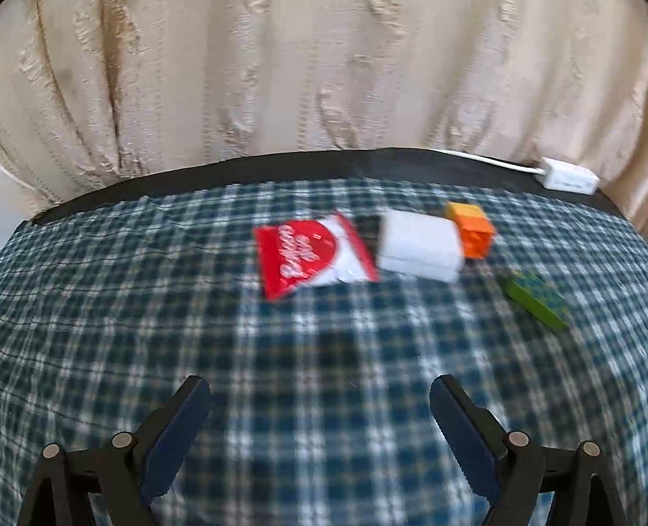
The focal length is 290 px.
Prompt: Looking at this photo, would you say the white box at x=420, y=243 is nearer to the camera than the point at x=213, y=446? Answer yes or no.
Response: No

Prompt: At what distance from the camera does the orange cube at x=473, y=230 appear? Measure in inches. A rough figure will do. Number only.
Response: 8

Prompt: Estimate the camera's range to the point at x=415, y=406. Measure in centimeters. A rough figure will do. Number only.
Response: 15

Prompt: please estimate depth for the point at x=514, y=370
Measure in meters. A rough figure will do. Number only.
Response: 0.16

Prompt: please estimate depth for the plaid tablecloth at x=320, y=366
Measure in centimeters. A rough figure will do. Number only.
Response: 16

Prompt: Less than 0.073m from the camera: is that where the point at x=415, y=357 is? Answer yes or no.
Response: No

